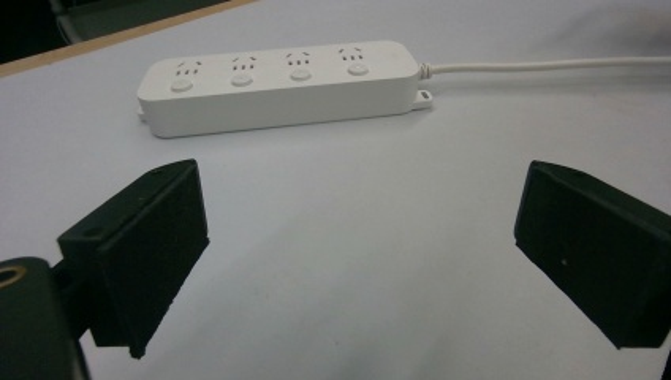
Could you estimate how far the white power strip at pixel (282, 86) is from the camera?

approximately 24.0 centimeters

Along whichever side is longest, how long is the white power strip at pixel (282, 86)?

approximately 19.4 centimeters

